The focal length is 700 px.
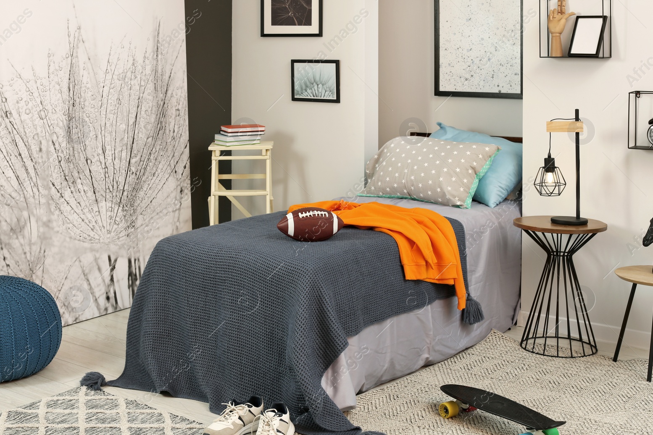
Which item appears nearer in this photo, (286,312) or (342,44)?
(286,312)

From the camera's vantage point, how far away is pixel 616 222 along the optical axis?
11.2ft

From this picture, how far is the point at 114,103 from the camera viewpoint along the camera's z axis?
3994 mm

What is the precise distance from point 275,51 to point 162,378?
8.18 ft

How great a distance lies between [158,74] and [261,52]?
77 centimetres

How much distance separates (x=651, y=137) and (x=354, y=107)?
70.9 inches

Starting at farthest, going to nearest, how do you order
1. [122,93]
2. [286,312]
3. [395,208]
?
[122,93], [395,208], [286,312]

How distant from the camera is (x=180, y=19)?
442 cm

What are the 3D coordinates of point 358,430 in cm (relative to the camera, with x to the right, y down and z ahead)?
(12, 77, 253)

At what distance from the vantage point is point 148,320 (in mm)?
2975

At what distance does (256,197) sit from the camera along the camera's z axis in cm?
490

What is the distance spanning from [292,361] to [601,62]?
210 centimetres

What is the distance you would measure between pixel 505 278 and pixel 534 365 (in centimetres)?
58

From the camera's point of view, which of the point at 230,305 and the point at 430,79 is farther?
the point at 430,79

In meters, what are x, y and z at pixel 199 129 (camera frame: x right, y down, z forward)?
(-0.85, -0.59, 4.64)

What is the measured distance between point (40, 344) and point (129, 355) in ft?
1.30

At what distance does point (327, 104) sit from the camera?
4490 mm

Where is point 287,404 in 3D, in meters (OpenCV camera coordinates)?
(-0.15, 0.70, 2.61)

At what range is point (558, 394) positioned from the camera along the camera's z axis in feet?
9.41

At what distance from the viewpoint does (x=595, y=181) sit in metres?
3.45

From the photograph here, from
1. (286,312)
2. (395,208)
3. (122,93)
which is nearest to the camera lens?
(286,312)

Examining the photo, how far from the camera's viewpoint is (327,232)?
2914mm

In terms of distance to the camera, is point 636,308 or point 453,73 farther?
point 453,73
